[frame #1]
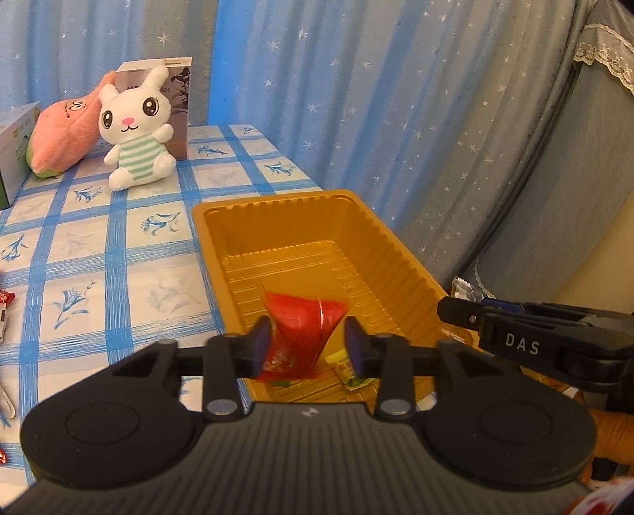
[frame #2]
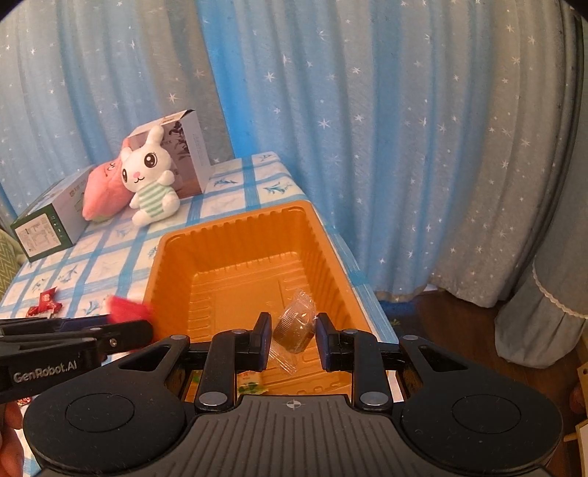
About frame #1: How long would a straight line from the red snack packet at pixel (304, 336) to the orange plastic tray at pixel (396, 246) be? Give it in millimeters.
224 mm

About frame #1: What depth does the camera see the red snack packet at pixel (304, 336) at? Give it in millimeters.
141 mm

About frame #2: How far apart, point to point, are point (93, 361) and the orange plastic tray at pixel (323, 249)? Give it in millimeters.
242 mm

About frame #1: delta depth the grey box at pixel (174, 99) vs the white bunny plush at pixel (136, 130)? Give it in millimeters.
58 mm

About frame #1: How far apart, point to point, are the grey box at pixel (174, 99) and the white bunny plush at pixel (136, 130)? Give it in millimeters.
101 mm

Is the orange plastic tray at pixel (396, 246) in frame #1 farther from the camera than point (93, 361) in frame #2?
Yes

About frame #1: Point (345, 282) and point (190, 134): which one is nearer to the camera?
Point (345, 282)

